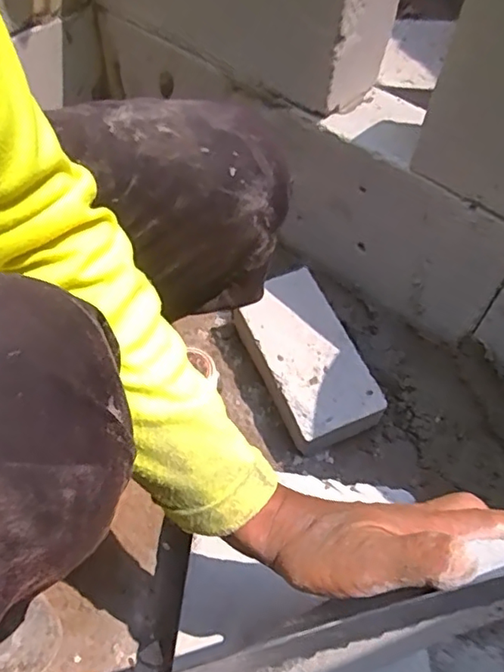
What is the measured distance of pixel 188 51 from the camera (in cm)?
66.4

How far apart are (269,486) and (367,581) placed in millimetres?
70

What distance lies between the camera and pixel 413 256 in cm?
60.6

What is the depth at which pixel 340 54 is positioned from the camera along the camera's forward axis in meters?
0.54

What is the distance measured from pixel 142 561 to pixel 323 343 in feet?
1.00

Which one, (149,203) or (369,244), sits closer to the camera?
(149,203)

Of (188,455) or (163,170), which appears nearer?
(188,455)

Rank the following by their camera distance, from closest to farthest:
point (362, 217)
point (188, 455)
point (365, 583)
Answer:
point (365, 583) → point (188, 455) → point (362, 217)

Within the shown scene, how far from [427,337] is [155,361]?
428mm

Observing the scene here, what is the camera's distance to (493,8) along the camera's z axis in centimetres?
43.0

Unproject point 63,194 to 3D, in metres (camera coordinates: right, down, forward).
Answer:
(-0.097, -0.072, 0.279)

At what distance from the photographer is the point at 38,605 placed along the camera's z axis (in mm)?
487

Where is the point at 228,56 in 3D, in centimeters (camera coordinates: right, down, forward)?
(-2.8, -30.7, 62.6)

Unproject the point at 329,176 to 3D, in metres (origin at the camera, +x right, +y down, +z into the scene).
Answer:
(0.082, -0.172, 0.620)

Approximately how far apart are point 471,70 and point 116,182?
1.015 ft

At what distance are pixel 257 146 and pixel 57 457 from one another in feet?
0.85

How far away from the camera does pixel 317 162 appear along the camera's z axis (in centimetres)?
62.0

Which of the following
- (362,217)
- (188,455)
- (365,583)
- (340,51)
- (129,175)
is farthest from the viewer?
(362,217)

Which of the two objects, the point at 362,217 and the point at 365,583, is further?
the point at 362,217

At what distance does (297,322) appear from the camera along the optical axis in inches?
25.53

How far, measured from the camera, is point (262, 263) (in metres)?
0.40

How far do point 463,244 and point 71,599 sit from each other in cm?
51.8

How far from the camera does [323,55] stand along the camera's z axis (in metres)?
0.55
